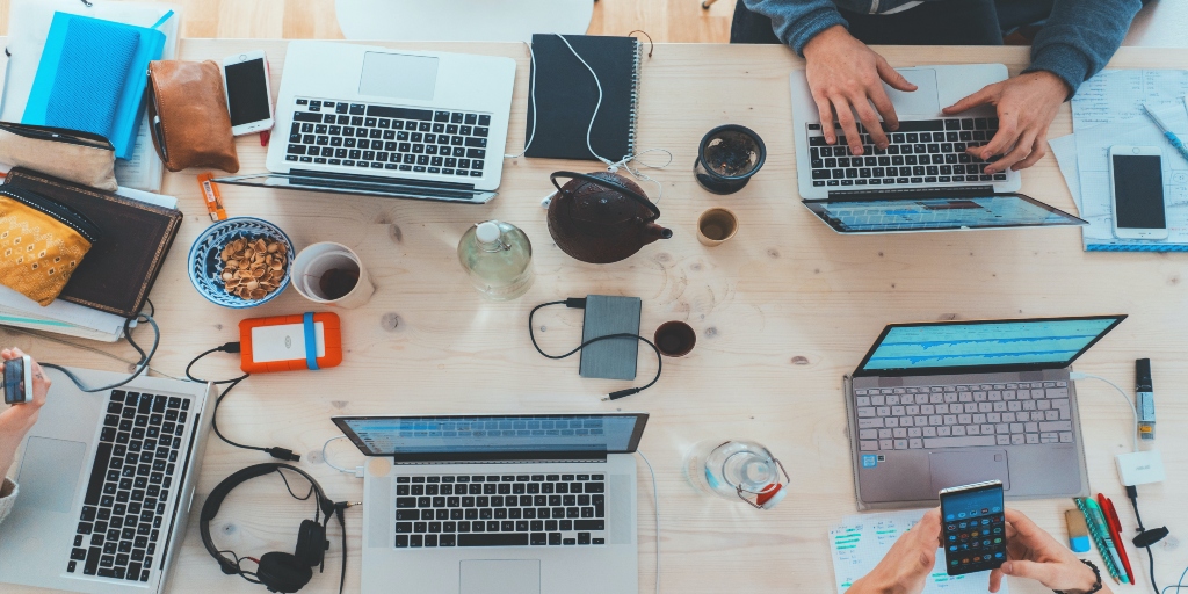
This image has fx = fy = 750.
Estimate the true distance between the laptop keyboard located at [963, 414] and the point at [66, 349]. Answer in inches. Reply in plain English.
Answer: Going straight from the laptop keyboard located at [963, 414] to the point at [66, 349] covers 44.0 inches.
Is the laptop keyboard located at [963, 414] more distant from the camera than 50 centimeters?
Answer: yes
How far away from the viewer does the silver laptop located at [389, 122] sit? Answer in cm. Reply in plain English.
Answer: The range from the camera to the silver laptop located at [389, 122] is 94.3 centimeters.
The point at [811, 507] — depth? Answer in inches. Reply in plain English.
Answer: The camera is separated from the point at [811, 507] by 36.1 inches.
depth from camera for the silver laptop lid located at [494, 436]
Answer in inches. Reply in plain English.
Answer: The camera sees the silver laptop lid located at [494, 436] at a depth of 33.4 inches.
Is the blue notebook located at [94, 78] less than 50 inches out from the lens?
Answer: yes
